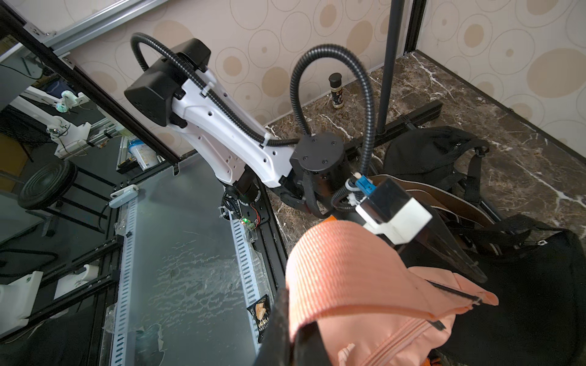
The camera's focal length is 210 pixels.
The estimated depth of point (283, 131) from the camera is 29.2 inches.
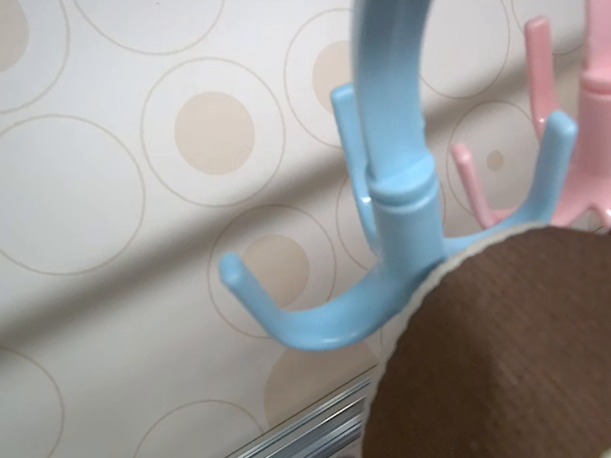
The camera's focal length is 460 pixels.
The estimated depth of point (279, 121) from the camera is 14.3 inches.
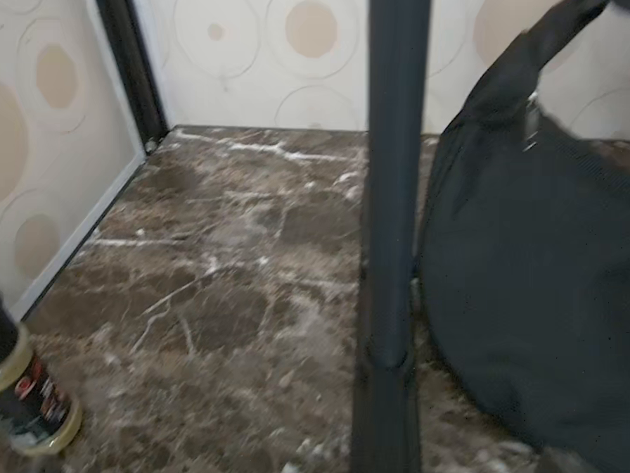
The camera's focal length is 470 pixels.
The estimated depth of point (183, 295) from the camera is 14.6 inches.
